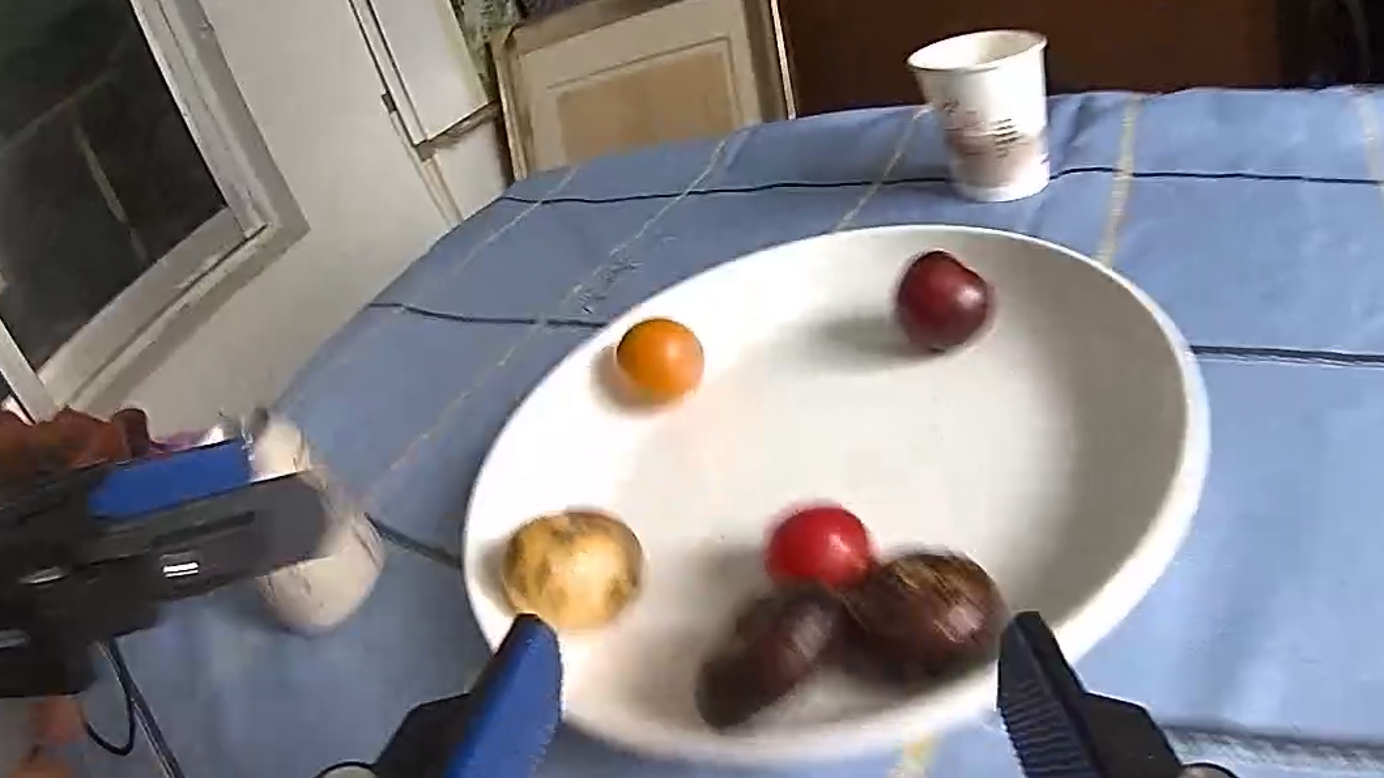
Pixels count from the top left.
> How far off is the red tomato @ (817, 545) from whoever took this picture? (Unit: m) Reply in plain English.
The range from the camera to the red tomato @ (817, 545) is 0.226 meters.
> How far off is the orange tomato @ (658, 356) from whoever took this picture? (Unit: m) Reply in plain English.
The range from the camera to the orange tomato @ (658, 356) is 0.332 meters.
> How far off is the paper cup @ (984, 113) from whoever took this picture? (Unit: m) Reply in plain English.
The range from the camera to the paper cup @ (984, 113) is 0.393 meters.
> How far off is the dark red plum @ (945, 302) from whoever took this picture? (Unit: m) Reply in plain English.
The range from the camera to the dark red plum @ (945, 302) is 0.304 meters.
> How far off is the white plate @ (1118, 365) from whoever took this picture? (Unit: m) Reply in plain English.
The range from the camera to the white plate @ (1118, 365) is 0.266 meters.
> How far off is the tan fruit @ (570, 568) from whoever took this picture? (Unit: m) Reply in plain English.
The range from the camera to the tan fruit @ (570, 568) is 0.232 meters.
